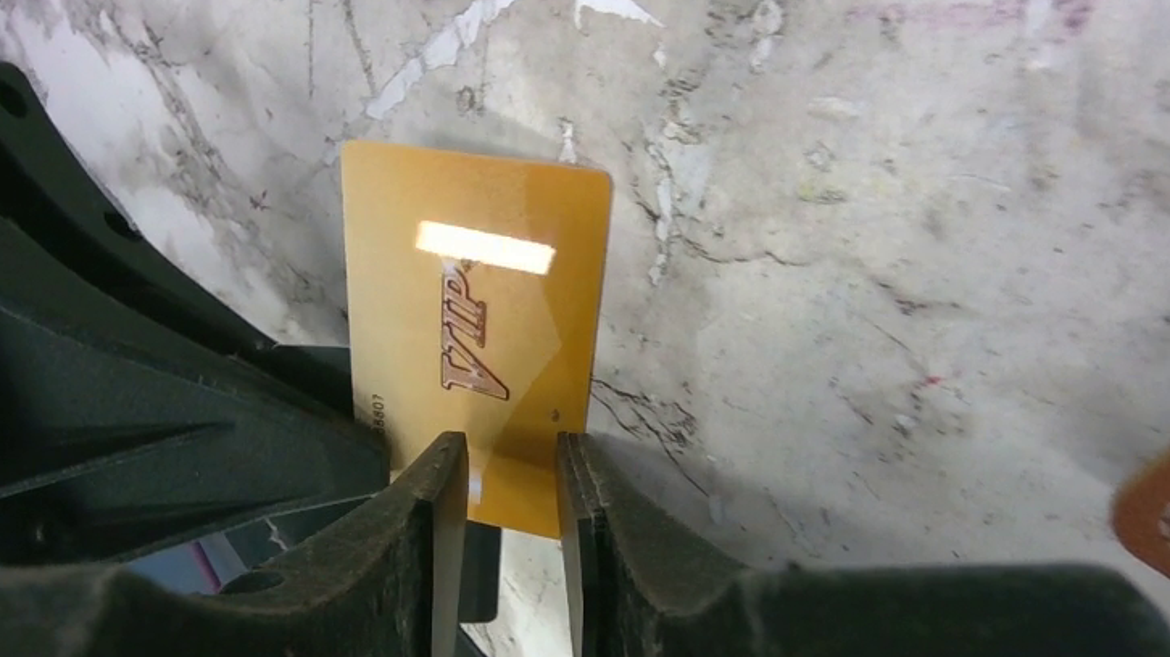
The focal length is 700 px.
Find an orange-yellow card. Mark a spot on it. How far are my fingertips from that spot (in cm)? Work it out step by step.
Where the fingertips would meet: pixel (517, 446), depth ≈ 14.9 cm
Orange-yellow card: pixel (476, 231), depth ≈ 13.8 cm
Forward = object depth - fingertip depth = 13.8 - 14.9 = -1.1 cm
Right of the fingertips ≈ -0.8 cm
Down from the fingertips ≈ -4.4 cm
Total distance = √(forward² + right² + down²) = √((-1.1)² + (-0.8)² + (-4.4)²) = 4.6 cm
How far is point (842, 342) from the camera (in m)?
0.105
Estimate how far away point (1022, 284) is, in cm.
8.6
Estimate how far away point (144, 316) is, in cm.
14.4
